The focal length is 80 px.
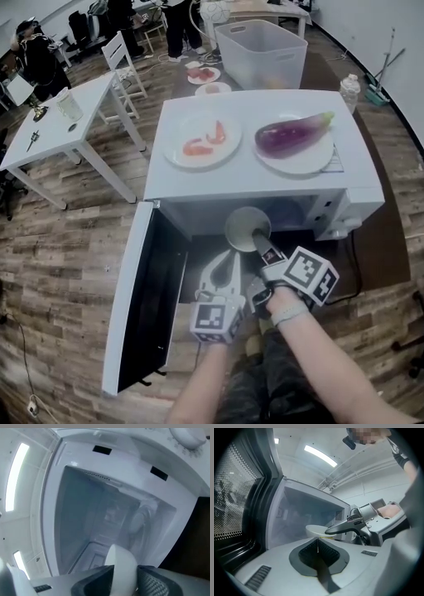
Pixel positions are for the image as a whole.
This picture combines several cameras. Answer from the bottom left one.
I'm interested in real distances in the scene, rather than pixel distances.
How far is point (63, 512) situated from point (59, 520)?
15 mm

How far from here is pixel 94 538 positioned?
1.341 feet

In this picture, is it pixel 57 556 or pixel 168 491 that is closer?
pixel 168 491

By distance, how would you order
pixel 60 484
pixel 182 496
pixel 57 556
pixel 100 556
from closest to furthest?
pixel 182 496 → pixel 60 484 → pixel 57 556 → pixel 100 556

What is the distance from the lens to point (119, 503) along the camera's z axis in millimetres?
363

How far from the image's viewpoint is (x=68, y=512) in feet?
0.515

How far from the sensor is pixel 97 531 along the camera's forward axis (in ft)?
1.319

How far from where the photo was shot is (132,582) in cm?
7.0

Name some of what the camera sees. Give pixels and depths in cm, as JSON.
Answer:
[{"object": "bowl", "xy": [122, 569], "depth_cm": 8.1}]

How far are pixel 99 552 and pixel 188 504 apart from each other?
1.299ft

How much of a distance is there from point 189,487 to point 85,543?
408mm

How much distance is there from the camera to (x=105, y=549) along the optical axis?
0.381 metres

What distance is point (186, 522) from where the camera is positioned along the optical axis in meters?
0.075

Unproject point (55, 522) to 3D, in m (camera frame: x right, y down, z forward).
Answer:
(-0.085, 0.014, 0.127)

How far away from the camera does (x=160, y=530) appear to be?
0.102 m

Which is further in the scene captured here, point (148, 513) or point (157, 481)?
point (148, 513)

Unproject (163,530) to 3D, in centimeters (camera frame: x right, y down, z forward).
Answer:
(9.3, 2.6, 9.5)

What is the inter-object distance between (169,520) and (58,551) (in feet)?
0.728
